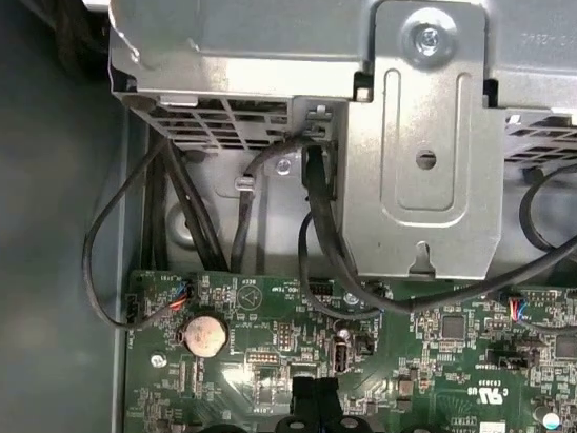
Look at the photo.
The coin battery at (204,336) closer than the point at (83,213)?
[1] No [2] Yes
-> 1
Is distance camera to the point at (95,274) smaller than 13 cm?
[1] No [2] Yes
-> 1
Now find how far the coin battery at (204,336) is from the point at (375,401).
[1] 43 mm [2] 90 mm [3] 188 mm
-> 2
